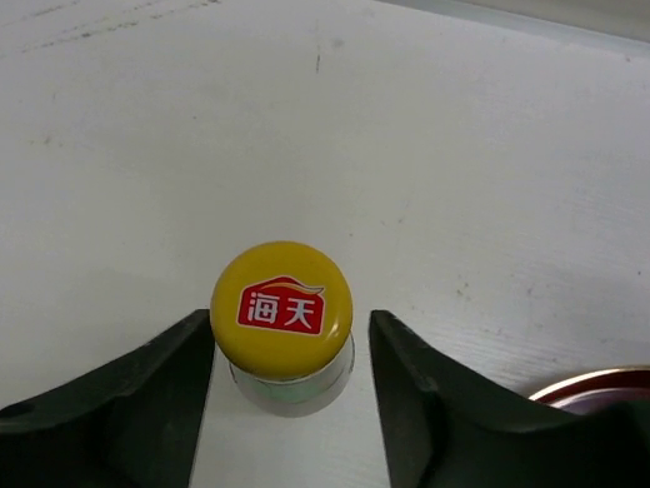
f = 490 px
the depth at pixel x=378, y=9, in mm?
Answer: 377 mm
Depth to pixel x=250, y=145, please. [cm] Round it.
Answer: 34 cm
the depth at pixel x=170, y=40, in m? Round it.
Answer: 0.36 m
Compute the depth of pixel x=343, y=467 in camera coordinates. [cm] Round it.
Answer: 27 cm
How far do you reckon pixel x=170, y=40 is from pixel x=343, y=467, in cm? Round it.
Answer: 32 cm
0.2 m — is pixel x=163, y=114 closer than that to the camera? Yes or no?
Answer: No
